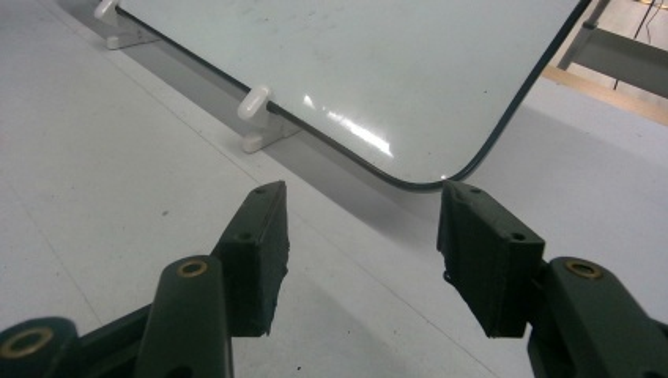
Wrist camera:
[request] How far is the spot at 295,161 to the spot at 558,222? Measure in inches. Digits only.
[reply] 6.3
[request] Which is nearer to us in this shot, the spot at 386,186 or the spot at 290,277?
[reply] spot at 290,277
[request] what is distance of the spot at 558,222 to the camera
Measure in inches. Digits only.
[reply] 7.8
[request] Out of the spot at 295,161 and the spot at 386,54, which is closer in?
[reply] spot at 386,54
[request] farther from camera: the spot at 416,311 than the spot at 369,202? Reply YES or NO.
[reply] NO
